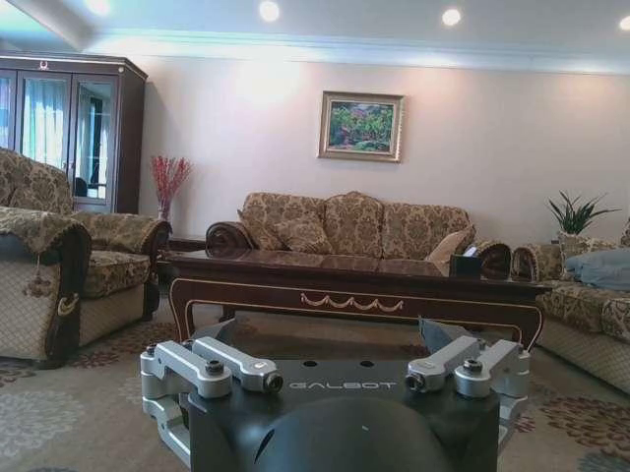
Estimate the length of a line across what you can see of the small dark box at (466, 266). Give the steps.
True size ≈ 14.8 cm
Opposite edges: (449, 265), (481, 268)
Size in pixels = √((481 - 449)² + (268 - 265)²) = 32 px
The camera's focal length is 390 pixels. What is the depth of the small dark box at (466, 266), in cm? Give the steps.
Distance = focal length × true size / size in pixels = 390 × 14.8 / 32 = 180.4 cm
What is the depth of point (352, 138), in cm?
373.7
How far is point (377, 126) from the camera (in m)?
3.715
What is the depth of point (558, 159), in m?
3.610
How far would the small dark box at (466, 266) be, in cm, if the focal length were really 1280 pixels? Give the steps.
Distance = focal length × true size / size in pixels = 1280 × 14.8 / 32 = 592.0 cm
